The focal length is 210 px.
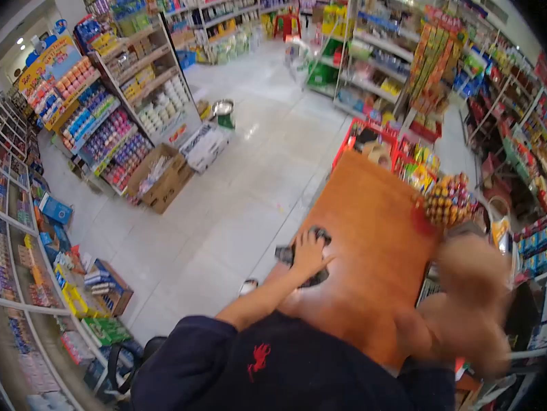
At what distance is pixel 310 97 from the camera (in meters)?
1.932

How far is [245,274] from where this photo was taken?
1.295 meters

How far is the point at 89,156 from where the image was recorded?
103.4 cm

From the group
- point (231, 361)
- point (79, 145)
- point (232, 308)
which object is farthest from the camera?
point (79, 145)

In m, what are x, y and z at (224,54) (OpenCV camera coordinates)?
(-0.598, -1.974, 2.166)

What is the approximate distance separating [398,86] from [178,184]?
1888mm

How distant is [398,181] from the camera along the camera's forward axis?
0.655 meters

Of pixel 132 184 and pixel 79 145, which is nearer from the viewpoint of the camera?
pixel 79 145

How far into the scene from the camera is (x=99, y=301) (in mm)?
1000

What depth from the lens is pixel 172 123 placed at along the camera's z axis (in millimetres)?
1393

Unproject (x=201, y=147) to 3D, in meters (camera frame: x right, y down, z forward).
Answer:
(-0.562, -0.458, 1.536)

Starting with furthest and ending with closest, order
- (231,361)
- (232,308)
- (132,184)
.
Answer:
(132,184) → (232,308) → (231,361)

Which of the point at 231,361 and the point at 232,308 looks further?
the point at 232,308

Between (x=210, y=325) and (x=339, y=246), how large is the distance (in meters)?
0.412

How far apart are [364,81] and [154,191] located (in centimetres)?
173.6

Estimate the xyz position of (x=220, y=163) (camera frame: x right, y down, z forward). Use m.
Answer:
(-0.419, -0.335, 1.619)

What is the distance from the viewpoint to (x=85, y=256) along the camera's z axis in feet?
4.301

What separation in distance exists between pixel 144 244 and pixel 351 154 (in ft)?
4.880

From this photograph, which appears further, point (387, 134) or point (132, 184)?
point (132, 184)

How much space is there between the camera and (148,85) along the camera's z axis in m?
1.054

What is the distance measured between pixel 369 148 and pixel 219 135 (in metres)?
1.211

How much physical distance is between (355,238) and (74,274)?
1894 millimetres

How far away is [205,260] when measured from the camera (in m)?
1.323
